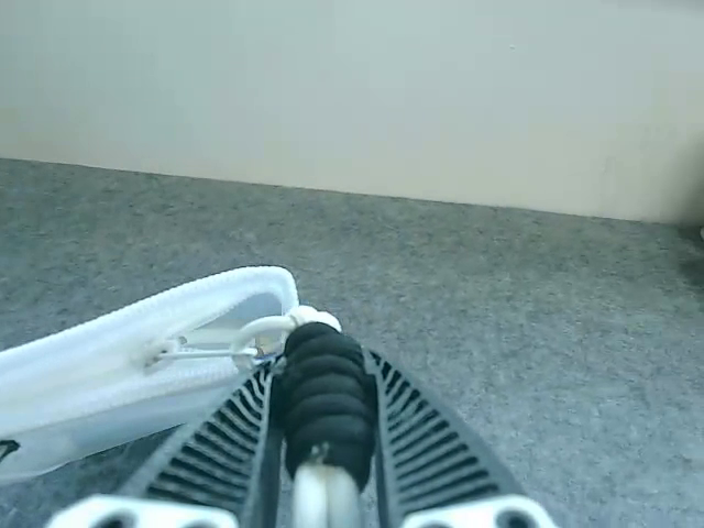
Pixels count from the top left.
Tell me the distance from the viewpoint to the point at (x=649, y=443). Use inches. Number only. -> 12.2
What is the depth value of the point at (x=282, y=255) (inches)? Number only. -> 17.2
Depth estimate for the point at (x=636, y=68), please. Use inches. Number only. -> 16.8
